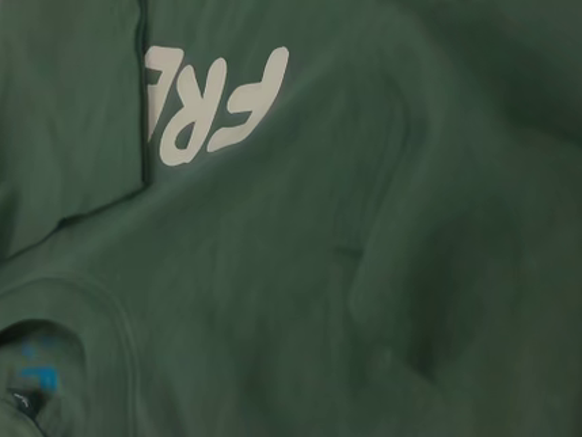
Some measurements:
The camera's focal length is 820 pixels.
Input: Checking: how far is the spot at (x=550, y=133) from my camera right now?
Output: Close to 23.9 centimetres.
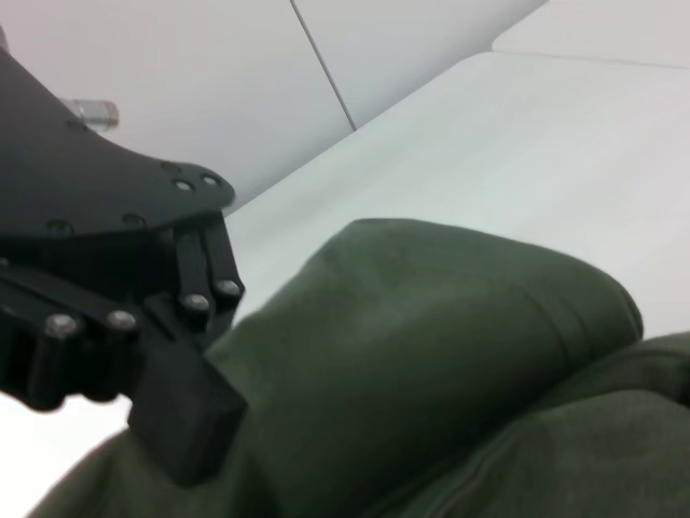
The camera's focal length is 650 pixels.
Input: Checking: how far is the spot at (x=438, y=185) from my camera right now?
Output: Close to 51.1 centimetres.
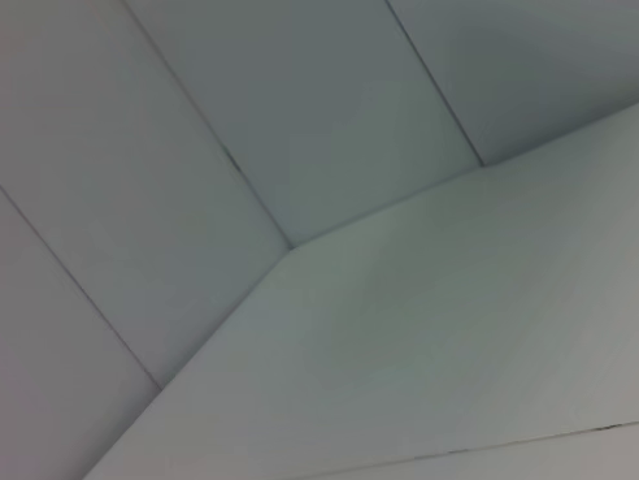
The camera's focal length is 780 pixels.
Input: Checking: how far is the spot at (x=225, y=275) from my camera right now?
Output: Close to 124.7 centimetres.
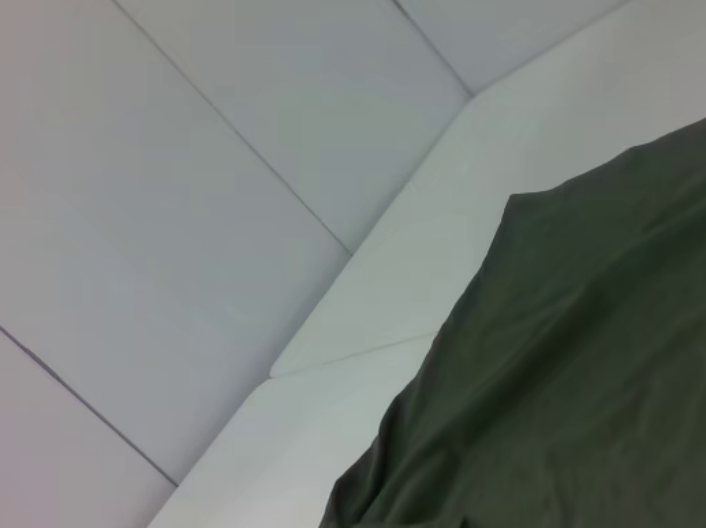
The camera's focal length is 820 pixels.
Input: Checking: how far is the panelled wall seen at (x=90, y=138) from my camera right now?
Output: Close to 97.3 centimetres.
